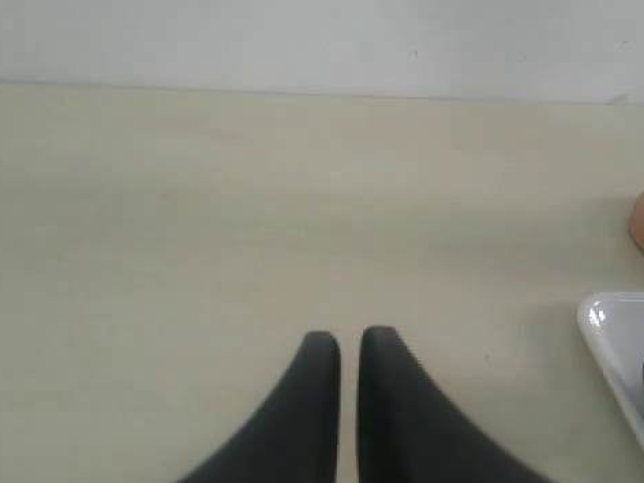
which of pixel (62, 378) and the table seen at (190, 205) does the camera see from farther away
The table seen at (190, 205).

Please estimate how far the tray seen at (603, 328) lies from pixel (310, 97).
Roughly 37.8 centimetres.

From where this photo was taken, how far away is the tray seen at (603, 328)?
Roughly 39.0 centimetres.

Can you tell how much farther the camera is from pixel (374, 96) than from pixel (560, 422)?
Roughly 34.0 centimetres.

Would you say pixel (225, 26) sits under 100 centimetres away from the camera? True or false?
True.

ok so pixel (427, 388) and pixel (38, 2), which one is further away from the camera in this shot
Pixel (38, 2).

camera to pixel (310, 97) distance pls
Roughly 66.3 centimetres.

